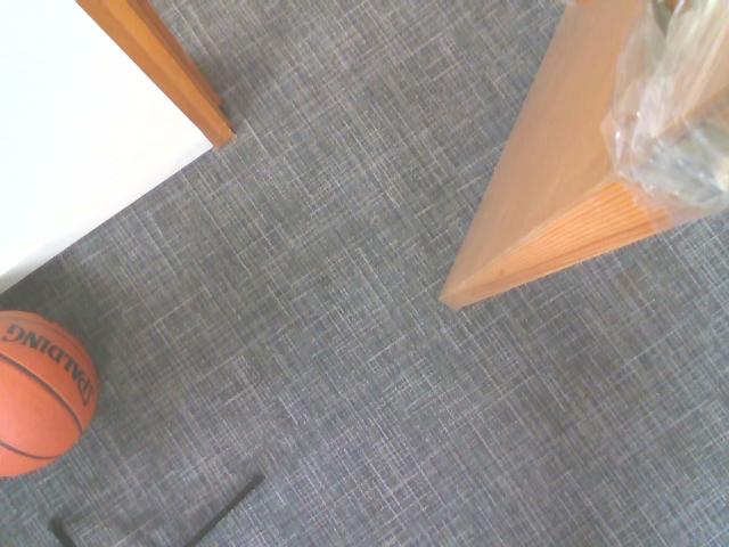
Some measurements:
How far away does the point at (177, 99) sit from the point where this was shot?
Options: 0.62 m | 0.88 m
0.88 m
Let me know the depth of the point at (609, 260).
Options: 0.54 m | 1.99 m | 1.04 m
1.04 m
What distance separates the point at (177, 99) from the point at (609, 260)?
Options: 1.37 m | 0.66 m
0.66 m
